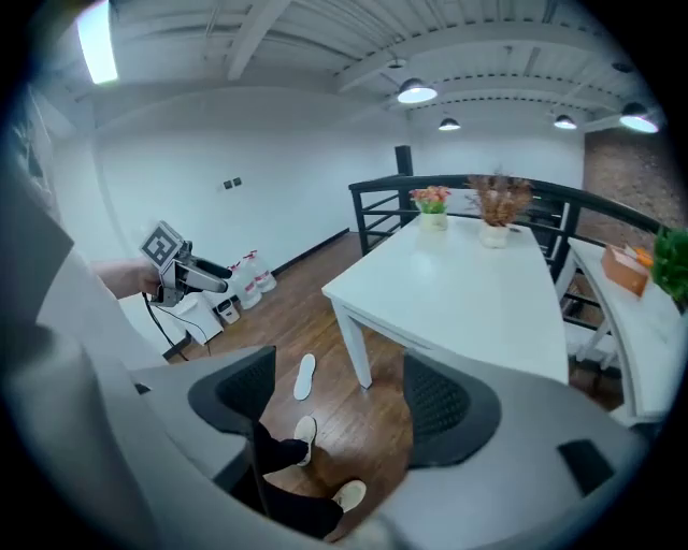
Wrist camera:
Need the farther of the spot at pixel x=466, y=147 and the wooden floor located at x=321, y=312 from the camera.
the spot at pixel x=466, y=147

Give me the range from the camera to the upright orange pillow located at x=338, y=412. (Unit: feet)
no upright orange pillow in this image

